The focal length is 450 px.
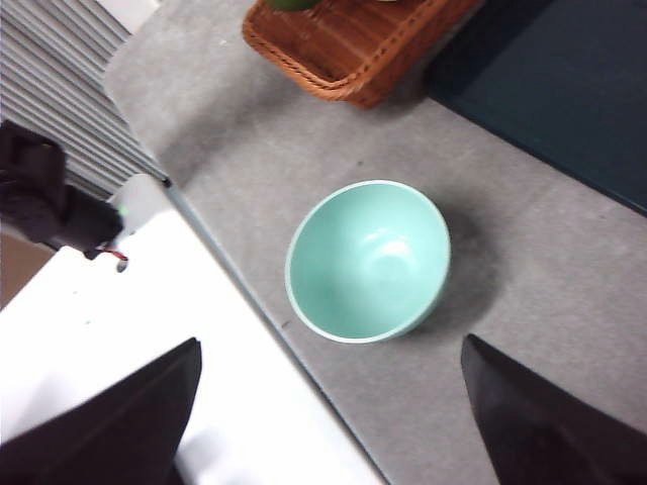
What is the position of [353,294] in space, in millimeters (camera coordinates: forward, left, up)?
(361, -17, -42)

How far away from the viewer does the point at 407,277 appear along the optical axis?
35.2 centimetres

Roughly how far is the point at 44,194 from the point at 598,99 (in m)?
0.472

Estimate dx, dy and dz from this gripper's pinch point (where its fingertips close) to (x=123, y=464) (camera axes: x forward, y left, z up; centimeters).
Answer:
(-3.8, 4.0, -1.2)

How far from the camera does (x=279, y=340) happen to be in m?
0.387

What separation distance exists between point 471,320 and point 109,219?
401 millimetres

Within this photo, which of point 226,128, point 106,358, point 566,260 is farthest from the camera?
point 226,128

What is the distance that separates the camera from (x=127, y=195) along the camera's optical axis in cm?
54.4

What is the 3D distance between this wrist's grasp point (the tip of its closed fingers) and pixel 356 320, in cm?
22.0

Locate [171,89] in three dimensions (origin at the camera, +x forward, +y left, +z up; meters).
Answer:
(0.596, 0.209, 0.198)

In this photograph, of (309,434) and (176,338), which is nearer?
(309,434)

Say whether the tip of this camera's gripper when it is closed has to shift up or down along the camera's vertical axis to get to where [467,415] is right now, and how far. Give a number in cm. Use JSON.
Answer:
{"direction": "down", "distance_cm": 8.5}

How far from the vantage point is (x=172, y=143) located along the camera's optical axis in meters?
0.551

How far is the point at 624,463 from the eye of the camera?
6.7 cm

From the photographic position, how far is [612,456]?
69mm

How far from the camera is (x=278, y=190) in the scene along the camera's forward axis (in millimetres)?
449

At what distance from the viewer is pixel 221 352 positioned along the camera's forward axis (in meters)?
0.402

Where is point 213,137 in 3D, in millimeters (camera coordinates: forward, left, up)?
(521, 134, 118)

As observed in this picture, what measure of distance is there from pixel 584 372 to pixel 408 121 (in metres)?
0.244

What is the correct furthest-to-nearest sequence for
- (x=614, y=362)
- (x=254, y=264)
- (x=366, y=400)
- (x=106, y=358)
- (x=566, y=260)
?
(x=106, y=358), (x=254, y=264), (x=366, y=400), (x=566, y=260), (x=614, y=362)

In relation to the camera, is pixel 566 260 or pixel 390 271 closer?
pixel 566 260

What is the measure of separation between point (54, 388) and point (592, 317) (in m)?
0.500

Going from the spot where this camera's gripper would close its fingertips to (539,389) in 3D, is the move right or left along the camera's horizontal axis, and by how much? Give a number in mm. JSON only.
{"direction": "right", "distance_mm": 40}

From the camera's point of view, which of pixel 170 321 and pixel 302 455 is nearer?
pixel 302 455

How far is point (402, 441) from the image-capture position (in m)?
0.311

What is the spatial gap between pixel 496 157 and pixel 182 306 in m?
0.314

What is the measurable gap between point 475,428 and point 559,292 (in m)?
0.105
